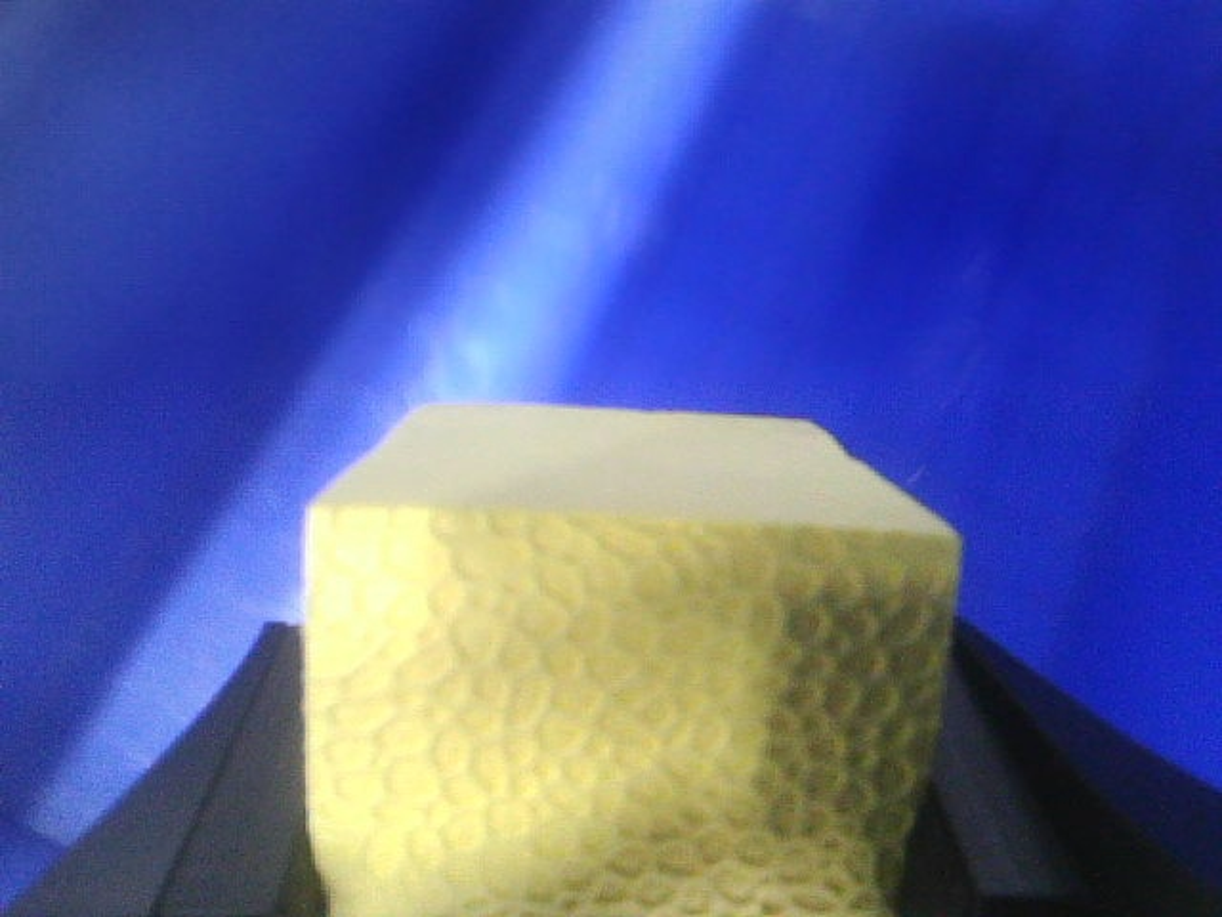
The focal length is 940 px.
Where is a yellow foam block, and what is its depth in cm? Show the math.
Position in the image: (625, 650)
Edges: (306, 661), (944, 661)
Size in the image = 944 - 306 = 638 px
Real size ~ 5.4 cm
Depth = focal length * real size / size in the image = 940 * 5.4 / 638 = 8.0 cm
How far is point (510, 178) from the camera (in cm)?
36.2
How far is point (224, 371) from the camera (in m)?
0.32
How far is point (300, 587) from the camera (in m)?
0.32
